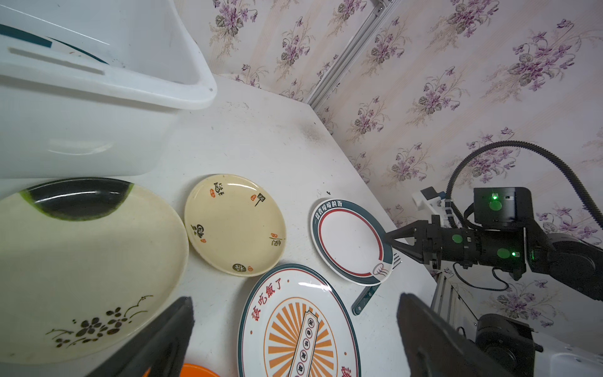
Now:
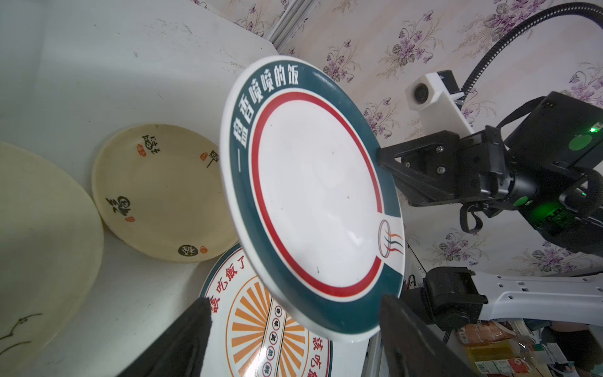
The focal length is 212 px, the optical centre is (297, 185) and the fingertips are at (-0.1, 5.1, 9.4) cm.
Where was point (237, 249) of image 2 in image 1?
[275, 272]
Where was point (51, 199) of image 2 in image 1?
[162, 223]
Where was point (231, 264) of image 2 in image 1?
[270, 283]
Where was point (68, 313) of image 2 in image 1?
[168, 297]
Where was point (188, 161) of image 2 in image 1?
[242, 201]
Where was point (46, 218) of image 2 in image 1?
[159, 235]
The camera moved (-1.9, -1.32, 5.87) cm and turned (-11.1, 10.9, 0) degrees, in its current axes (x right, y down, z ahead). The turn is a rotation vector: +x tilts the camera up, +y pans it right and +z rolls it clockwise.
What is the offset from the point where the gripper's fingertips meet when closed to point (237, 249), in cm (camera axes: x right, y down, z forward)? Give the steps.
Match in image 1: (275, 272)
Lens distortion: small, but non-square pixels can throw off triangulation
Depth ≈ 23.6 cm
Right of the camera ≈ -6.7 cm
Down from the camera ≈ 6.7 cm
From the fingertips = (right, down, depth) − fingertips = (-6.7, 6.7, 23.6) − (-0.1, 5.1, 9.4) = (-6.6, 1.6, 14.2) cm
Is that point where the fingertips would close? no
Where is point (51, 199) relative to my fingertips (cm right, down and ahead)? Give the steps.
Match in image 1: (162, 223)
Lens distortion: small
Corrected for the turn = (162, 223) rotated by (11.1, -10.9, 0) degrees = (100, 184)
Disparity in x = 100 − 51 = 49 px
Pixels from centre = 100 − 297 = -197 px
Depth = (focal length × move right − pixels from centre × move ahead) / disparity = (212 × (-1.9) − (-197) × 5.87) / 49 = (-402.8 − (-1156.39)) / 49 = 753.59 / 49 = 15.4 cm
Right of the camera ≈ -18.0 cm
Down from the camera ≈ 0.9 cm
From the fingertips = (right, down, depth) − fingertips = (-18.0, 0.9, 15.4) − (-0.1, 5.1, 9.4) = (-17.9, -4.2, 6.0) cm
Is that point where the fingertips would close? no
